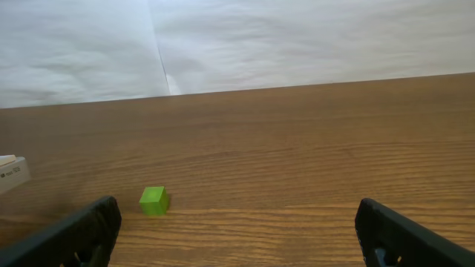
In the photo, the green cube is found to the left of the gripper.
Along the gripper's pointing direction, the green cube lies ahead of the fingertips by 0.13 m.
